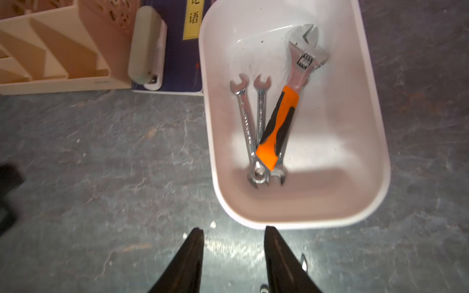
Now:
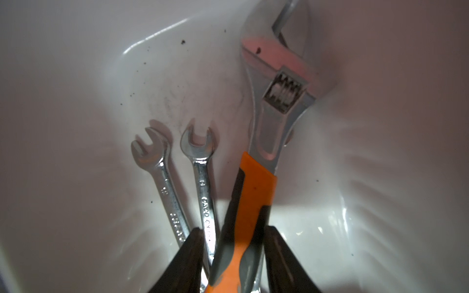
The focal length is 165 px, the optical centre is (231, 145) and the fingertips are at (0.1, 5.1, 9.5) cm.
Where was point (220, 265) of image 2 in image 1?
[267, 134]
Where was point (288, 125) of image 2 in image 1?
[306, 75]
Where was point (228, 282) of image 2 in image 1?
[269, 142]
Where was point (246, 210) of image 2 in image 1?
[283, 108]
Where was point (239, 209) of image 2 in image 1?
[280, 108]
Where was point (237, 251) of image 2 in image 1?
[276, 127]
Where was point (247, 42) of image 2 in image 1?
[292, 40]
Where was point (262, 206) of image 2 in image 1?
[290, 106]
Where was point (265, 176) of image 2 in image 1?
[294, 94]
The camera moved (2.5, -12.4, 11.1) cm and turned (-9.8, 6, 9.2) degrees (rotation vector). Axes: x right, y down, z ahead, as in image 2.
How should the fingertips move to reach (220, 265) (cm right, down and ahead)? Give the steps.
Same point in image 1: (267, 134)
Lens distortion: small
Corrected for the turn = (267, 134) rotated by (9.8, -6, -9.2) degrees = (246, 101)
Disparity in y = 101 - 265 = -164 px
Pixels from centre = 101 - 145 = -44 px
Depth = (focal length × move down - pixels from centre × move ahead) / disparity = (165 × (-12.4) - (-44) × 11.1) / (-164) = (-2046 - (-488.4)) / (-164) = -1557.6 / (-164) = 9.5 cm
Right of the camera ≈ -0.6 cm
Down from the camera ≈ 6.5 cm
From the fingertips = (right, down, depth) - fingertips = (-0.6, 6.5, 9.5) - (0.1, 5.1, 9.5) = (-0.7, 1.4, 0.0) cm
Between the fingers? maybe
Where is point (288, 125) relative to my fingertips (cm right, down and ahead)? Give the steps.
Same point in image 1: (306, 75)
Lens distortion: small, but non-square pixels can throw off triangulation
Estimated depth ≈ 9.5 cm
Right of the camera = (x - centre x) × depth / focal length = (288 - 231) × 9.5 / 165 = 3.3 cm
Down from the camera = (y - centre y) × depth / focal length = (125 - 145) × 9.5 / 165 = -1.2 cm
From the fingertips = (right, down, depth) - fingertips = (3.3, -1.2, 9.5) - (0.1, 5.1, 9.5) = (3.2, -6.3, 0.0) cm
Between the fingers? no
